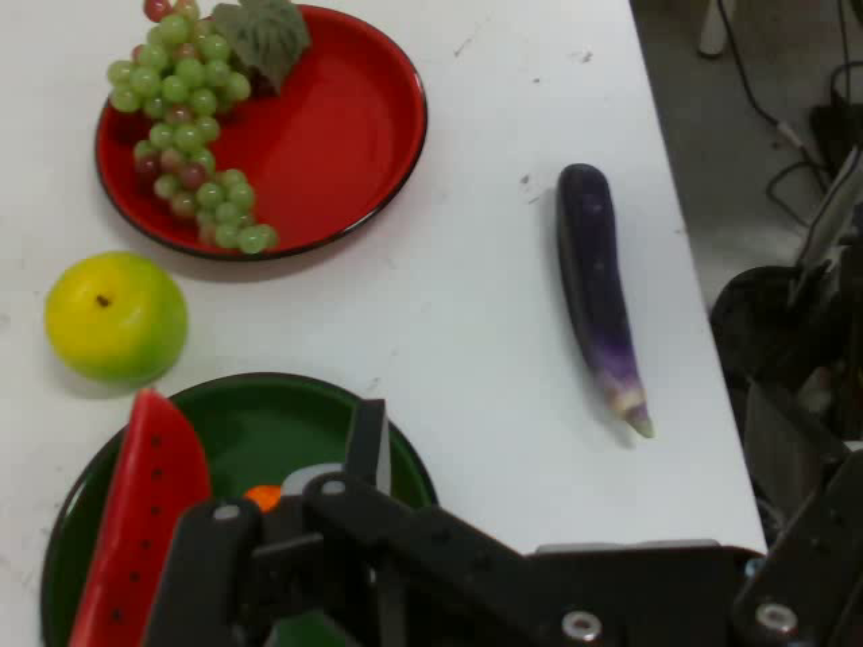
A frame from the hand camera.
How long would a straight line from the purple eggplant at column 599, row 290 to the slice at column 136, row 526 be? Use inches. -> 11.7 inches
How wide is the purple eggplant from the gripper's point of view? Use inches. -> 1.4 inches
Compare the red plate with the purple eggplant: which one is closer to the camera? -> the purple eggplant
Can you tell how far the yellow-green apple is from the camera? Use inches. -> 19.1 inches
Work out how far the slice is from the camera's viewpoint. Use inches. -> 16.7 inches
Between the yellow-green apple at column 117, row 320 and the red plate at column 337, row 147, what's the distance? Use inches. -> 8.5 inches
